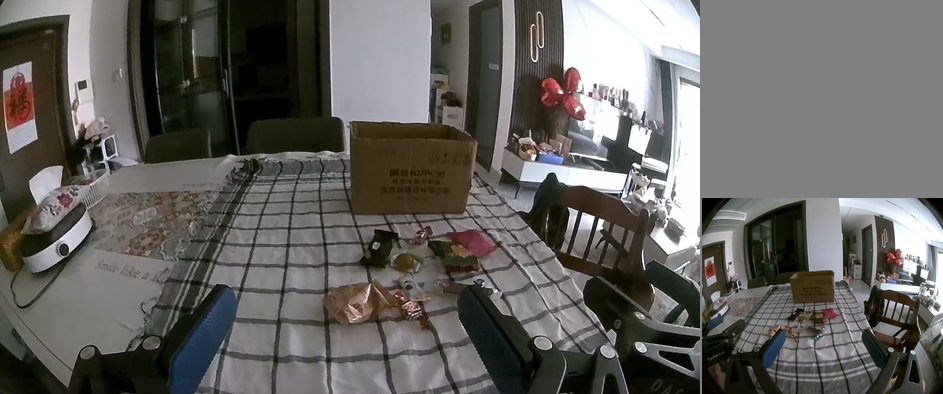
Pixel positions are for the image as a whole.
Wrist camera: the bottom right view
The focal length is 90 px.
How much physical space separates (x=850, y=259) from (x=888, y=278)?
7.098 feet

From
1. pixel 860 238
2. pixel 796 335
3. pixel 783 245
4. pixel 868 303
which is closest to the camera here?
pixel 796 335

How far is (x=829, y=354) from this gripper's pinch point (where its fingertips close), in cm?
16.1

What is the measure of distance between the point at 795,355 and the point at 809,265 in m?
1.517

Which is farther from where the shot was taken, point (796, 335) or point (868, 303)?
point (868, 303)

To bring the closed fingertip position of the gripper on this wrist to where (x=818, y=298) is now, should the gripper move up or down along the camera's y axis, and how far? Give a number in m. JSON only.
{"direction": "up", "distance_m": 0.053}

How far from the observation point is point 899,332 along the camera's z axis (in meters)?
0.463

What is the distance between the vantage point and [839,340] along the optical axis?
0.933 feet

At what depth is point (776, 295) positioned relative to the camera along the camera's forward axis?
648mm

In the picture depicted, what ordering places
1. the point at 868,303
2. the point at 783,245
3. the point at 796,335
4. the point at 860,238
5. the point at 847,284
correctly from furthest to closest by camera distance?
the point at 860,238, the point at 783,245, the point at 847,284, the point at 868,303, the point at 796,335

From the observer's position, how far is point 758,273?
169.8 cm

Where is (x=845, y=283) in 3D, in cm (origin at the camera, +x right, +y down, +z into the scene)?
(18.4, -15.2, 76.2)

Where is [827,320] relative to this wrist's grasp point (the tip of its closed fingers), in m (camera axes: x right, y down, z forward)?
(0.012, 0.040, 0.253)

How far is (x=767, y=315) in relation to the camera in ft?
1.374

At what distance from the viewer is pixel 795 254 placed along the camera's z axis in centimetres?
161.1

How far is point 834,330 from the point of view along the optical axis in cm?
32.5

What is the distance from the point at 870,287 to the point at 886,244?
4.922ft

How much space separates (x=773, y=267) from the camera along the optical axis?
5.383 ft

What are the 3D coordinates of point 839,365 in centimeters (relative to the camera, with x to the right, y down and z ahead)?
(4.3, 17.0, 20.6)

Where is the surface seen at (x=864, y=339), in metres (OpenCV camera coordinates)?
(0.048, 0.044, 0.095)

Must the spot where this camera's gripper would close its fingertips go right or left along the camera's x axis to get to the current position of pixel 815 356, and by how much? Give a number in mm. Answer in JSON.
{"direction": "left", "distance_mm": 27}

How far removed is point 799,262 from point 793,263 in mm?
138

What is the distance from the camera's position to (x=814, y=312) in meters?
0.406

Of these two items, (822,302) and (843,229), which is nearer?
(822,302)

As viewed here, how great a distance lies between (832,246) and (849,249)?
3243mm

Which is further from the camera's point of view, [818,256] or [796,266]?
[796,266]

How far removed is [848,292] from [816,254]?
1132 millimetres
